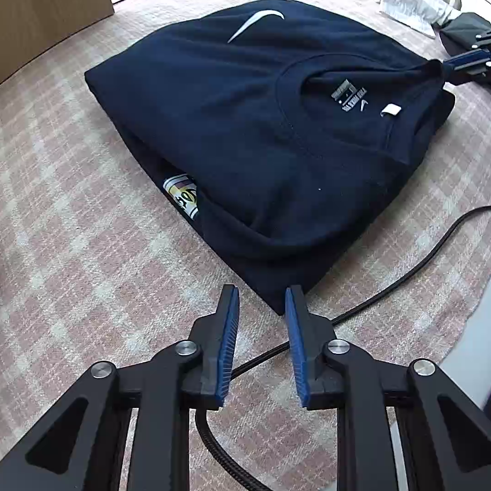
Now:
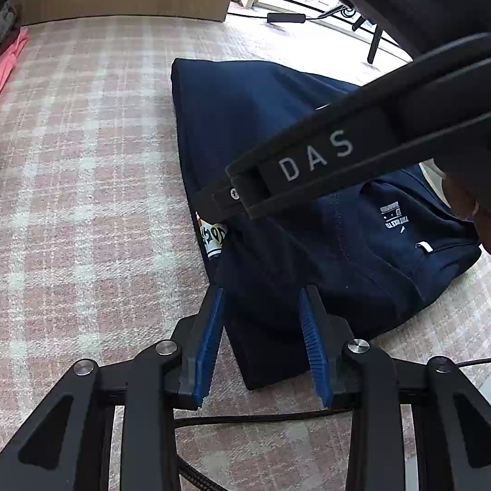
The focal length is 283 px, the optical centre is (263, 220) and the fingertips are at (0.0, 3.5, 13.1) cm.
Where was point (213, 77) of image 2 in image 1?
[123, 68]
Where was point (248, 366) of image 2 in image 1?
[268, 296]
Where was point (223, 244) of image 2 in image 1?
[197, 201]
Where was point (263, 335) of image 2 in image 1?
[265, 267]
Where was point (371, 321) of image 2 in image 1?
[358, 210]
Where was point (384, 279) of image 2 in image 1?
[357, 163]
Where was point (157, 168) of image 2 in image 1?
[117, 171]
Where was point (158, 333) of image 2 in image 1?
[183, 305]
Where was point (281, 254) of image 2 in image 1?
[248, 188]
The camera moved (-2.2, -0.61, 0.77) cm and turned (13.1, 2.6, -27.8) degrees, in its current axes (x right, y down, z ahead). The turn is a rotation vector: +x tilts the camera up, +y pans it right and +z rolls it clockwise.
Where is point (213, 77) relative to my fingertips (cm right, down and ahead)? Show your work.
Same point in image 1: (123, 68)
Lens distortion: too large to triangulate
Depth by eye ≈ 19.6 cm
Right of the camera ≈ -3.9 cm
Down from the camera ≈ -11.0 cm
From the fingertips = (right, down, depth) - fingertips = (-3.9, -11.0, 19.6) - (0.0, 3.5, 13.1) = (-3.9, -14.5, 6.5) cm
Between the fingers? no
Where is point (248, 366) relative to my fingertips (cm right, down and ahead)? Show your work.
Same point in image 1: (268, 296)
Lens distortion: large, but it has little effect on this depth
Corrected for the turn = (268, 296) rotated by (-13.1, -2.6, 27.8) degrees = (200, 358)
Disparity in x = 200 - 248 = -48 px
Pixels from centre = 200 - 263 = -63 px
Depth = (focal length × move right - pixels from centre × move ahead) / disparity = (283 × (-2.2) - (-63) × 0.77) / (-48) = (-622.6 - (-48.51)) / (-48) = -574.09 / (-48) = 12.0 cm
Right of the camera ≈ -0.7 cm
Down from the camera ≈ 6.8 cm
From the fingertips = (right, down, depth) - fingertips = (-0.7, 6.8, 12.0) - (0.0, 3.5, 13.1) = (-0.7, 3.3, -1.1) cm
Between the fingers? no
